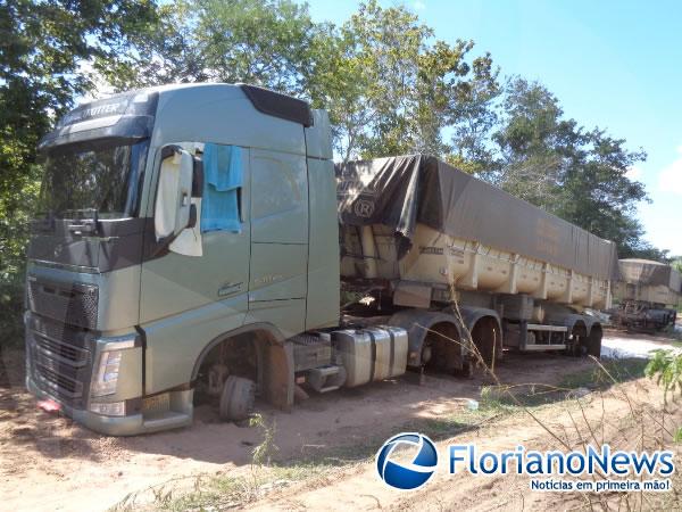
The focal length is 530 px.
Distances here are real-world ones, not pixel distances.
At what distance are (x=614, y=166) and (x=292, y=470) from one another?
28.7 meters

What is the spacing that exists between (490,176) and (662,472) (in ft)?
65.9

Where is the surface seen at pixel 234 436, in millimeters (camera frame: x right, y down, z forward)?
(-995, 1687, 4980)

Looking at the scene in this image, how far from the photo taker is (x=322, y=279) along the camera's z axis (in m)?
5.84

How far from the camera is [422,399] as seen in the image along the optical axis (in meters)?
6.95

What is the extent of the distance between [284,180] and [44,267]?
7.87 ft

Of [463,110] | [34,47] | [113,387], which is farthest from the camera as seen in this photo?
[463,110]

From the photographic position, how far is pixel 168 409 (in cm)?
475

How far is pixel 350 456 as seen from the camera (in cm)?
465

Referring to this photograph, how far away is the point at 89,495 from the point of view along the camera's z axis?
3.70 m

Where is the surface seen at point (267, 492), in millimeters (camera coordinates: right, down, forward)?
(-505, 1624, 3662)

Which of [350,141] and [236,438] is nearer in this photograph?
[236,438]

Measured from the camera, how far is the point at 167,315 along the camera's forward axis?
4.57 meters

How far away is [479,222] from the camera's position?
314 inches

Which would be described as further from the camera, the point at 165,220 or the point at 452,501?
the point at 165,220

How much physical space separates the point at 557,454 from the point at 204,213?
135 inches

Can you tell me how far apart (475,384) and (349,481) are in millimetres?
4701

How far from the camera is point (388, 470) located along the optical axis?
158 inches

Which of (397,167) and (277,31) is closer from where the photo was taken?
(397,167)

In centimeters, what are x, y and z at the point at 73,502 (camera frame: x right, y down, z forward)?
(-181, 166, 359)

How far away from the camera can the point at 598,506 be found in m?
3.35

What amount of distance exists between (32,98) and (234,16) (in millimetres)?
7703

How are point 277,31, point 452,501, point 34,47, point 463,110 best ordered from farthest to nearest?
point 463,110 > point 277,31 > point 34,47 > point 452,501
